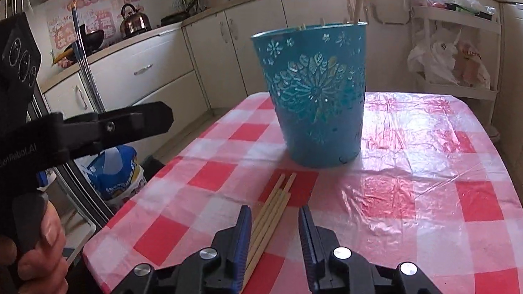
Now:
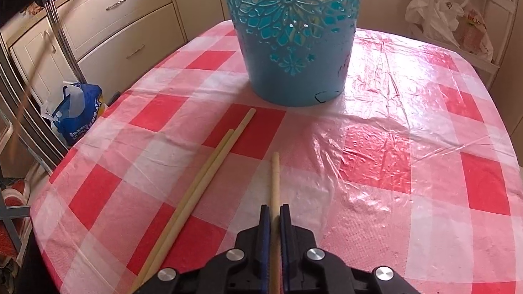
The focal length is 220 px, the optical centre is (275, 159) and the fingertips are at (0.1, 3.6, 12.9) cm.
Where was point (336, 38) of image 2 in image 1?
[351, 113]
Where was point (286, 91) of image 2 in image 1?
[318, 157]
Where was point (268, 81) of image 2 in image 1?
[303, 150]
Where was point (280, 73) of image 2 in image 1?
[313, 143]
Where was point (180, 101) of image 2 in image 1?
[231, 167]
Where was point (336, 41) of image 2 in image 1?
[351, 115]
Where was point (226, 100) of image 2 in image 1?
[270, 166]
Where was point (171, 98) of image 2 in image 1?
[221, 164]
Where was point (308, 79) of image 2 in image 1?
[333, 146]
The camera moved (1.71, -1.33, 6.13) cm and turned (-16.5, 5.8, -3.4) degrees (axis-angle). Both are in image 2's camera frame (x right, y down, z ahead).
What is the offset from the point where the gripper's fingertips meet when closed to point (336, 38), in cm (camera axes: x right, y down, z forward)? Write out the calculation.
Match in image 1: (351, 113)
Lens distortion: too large to triangulate
Depth ≈ 14.5 cm
Right of the camera ≈ 4.7 cm
Down from the camera ≈ -9.3 cm
From the fingertips = (right, down, depth) - fingertips = (4.7, -9.3, 14.5) - (0.1, 3.6, 12.9) = (4.6, -12.9, 1.6) cm
Between the fingers? no
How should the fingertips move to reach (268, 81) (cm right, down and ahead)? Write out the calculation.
Match in image 1: (303, 150)
Lens distortion: too large to triangulate
Depth ≈ 18.5 cm
Right of the camera ≈ -0.6 cm
Down from the camera ≈ -6.9 cm
From the fingertips = (right, down, depth) - fingertips = (-0.6, -6.9, 18.5) - (0.1, 3.6, 12.9) = (-0.7, -10.5, 5.6) cm
Between the fingers? no
